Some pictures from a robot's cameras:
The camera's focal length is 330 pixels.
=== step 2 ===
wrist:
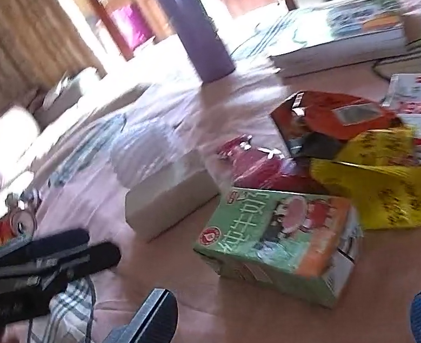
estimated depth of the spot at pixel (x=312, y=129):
175mm.
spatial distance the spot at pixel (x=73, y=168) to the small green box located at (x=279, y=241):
492mm.
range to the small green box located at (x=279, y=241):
160mm.
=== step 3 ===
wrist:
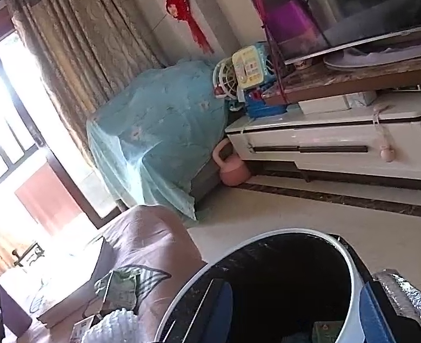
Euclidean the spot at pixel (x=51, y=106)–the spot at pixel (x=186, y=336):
2756mm.
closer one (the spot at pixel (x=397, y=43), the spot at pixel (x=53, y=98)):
The spot at pixel (x=397, y=43).
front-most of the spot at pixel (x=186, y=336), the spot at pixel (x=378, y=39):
The spot at pixel (x=186, y=336).
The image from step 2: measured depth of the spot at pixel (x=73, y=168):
561mm.
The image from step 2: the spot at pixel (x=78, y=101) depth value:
2224mm.
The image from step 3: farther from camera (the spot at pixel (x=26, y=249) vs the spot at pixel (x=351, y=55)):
The spot at pixel (x=26, y=249).
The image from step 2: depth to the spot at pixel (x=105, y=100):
1640mm.
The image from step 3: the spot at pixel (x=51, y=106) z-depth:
2447mm.
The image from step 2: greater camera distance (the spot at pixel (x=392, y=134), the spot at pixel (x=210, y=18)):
The spot at pixel (x=210, y=18).
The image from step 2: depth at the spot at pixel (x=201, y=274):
216mm.
